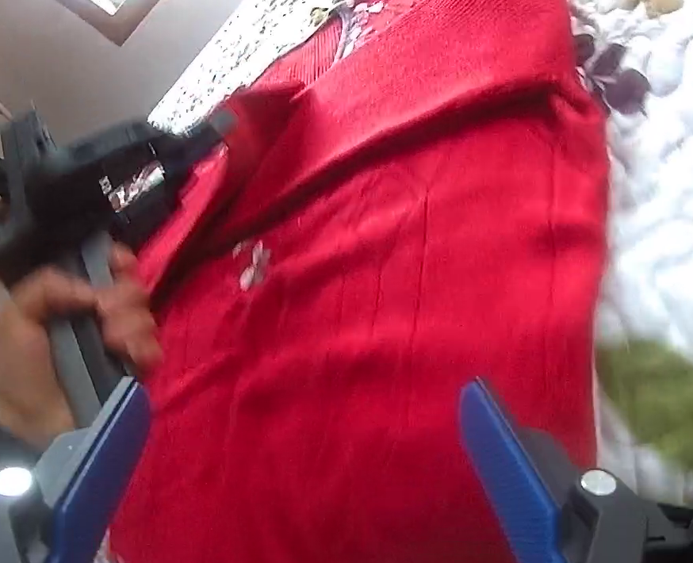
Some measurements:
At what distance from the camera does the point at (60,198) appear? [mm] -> I'd estimate 233 millimeters.
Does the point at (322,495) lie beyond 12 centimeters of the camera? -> yes
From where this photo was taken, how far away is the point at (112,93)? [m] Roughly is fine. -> Close to 2.34 meters.
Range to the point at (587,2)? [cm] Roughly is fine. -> It's about 21 centimeters away.
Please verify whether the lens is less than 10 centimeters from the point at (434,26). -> no
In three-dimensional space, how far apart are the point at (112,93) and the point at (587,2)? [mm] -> Somewhere around 2726 millimeters.
